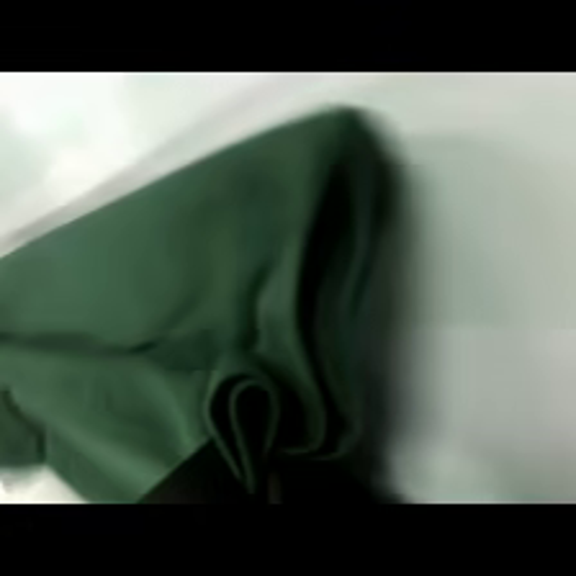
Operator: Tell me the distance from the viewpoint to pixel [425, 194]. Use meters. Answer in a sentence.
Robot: That's 0.127 m.
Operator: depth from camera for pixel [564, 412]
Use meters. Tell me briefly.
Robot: Around 0.118 m.
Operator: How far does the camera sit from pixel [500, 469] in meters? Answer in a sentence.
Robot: I'd estimate 0.135 m.
